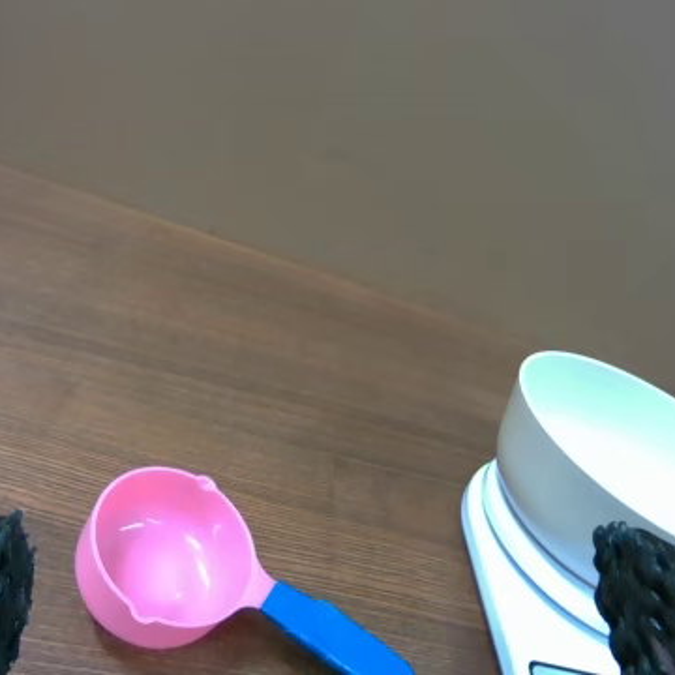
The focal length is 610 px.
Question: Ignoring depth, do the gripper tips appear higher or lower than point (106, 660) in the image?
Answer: higher

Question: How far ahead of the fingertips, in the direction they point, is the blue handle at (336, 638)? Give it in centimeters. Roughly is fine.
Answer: about 11 centimeters

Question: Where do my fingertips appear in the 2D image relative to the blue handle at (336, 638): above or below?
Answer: above

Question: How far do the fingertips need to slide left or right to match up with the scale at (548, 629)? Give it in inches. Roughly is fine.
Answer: right 4 inches

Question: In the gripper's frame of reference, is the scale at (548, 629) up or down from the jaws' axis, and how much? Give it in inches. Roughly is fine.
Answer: down 8 inches

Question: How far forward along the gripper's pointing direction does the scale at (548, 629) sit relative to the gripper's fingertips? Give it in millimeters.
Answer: about 138 millimeters

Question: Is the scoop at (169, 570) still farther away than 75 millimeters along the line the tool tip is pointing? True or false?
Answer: true

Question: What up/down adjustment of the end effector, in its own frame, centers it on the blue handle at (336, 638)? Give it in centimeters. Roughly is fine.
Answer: down 16 centimeters

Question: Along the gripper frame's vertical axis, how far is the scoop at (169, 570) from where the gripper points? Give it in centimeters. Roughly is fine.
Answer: down 14 centimeters

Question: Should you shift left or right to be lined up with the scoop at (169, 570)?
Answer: left

